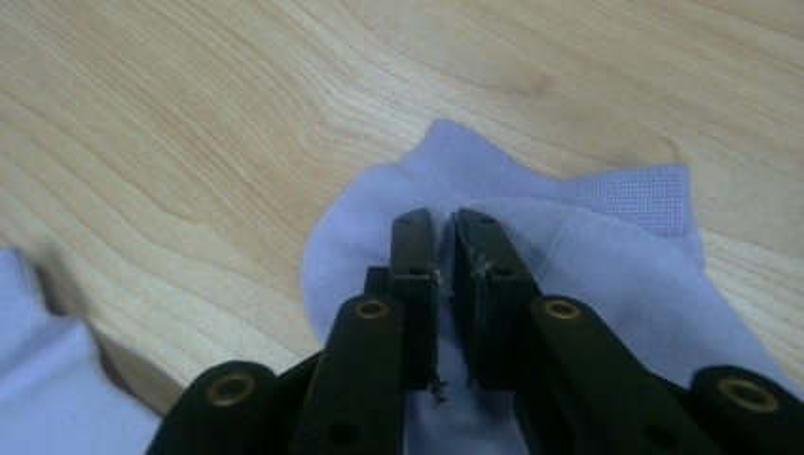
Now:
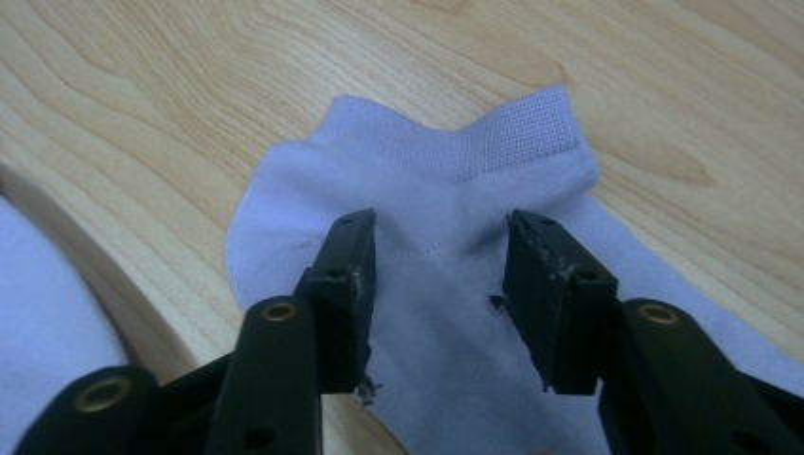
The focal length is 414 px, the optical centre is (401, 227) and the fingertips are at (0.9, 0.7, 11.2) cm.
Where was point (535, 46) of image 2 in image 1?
[636, 121]
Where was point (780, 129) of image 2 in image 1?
out of view
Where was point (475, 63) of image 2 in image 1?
[571, 152]
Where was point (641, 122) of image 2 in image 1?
[778, 196]
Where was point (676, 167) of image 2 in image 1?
out of view
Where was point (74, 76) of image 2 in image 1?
[155, 229]
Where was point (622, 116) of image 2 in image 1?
[754, 192]
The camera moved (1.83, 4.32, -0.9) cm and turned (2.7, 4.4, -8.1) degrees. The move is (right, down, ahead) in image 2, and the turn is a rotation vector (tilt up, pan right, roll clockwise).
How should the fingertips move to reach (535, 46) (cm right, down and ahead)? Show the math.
Match in image 1: (636, 121)
Lens distortion: small
Corrected for the turn = (636, 121) rotated by (-2.7, -4.4, 8.1) degrees = (604, 175)
Shift in y = 175 - 46 = 129 px
Pixels from centre = 175 - 227 = -52 px
Depth = (focal length × move down - pixels from centre × move ahead) / shift = (414 × 4.32 - (-52) × (-0.9)) / 129 = (1788.48 - 46.8) / 129 = 1741.68 / 129 = 13.5 cm
Right of the camera = (x - centre x) × depth / focal length = (535 - 401) × 13.5 / 414 = 4.4 cm
Down from the camera = (y - centre y) × depth / focal length = (46 - 227) × 13.5 / 414 = -5.9 cm
From the fingertips = (right, down, depth) - fingertips = (4.4, -5.9, 13.5) - (0.9, 0.7, 11.2) = (3.5, -6.6, 2.3) cm
Between the fingers? no
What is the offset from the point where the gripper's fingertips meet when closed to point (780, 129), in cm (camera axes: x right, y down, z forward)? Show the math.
Match in image 1: out of view, so can't triangulate
Estimated depth ≈ 12.5 cm
Right of the camera ≈ 11.6 cm
Down from the camera ≈ -3.0 cm
From the fingertips = (right, down, depth) - fingertips = (11.6, -3.0, 12.5) - (0.9, 0.7, 11.2) = (10.7, -3.7, 1.3) cm
Between the fingers? no
